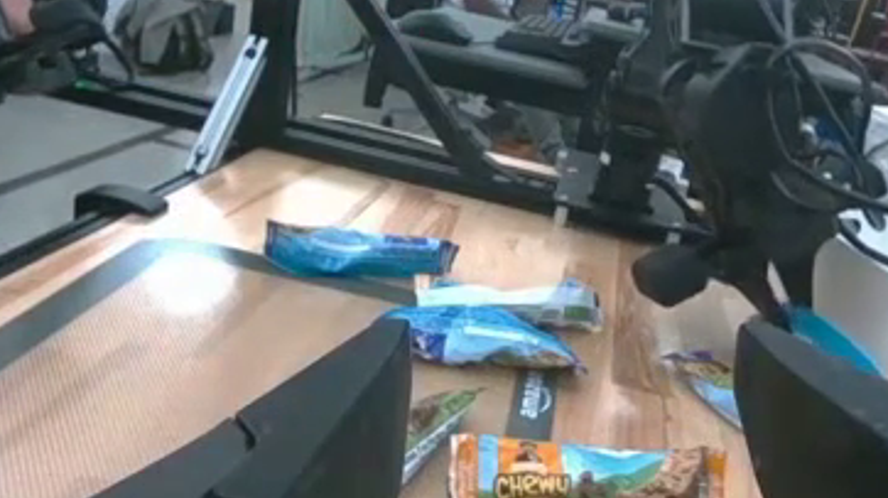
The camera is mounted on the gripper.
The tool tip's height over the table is 7.7 inches.
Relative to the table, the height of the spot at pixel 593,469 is 1.1 inches.
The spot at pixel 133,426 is 0.0 inches above the table.
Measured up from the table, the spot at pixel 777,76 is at 7.7 inches.
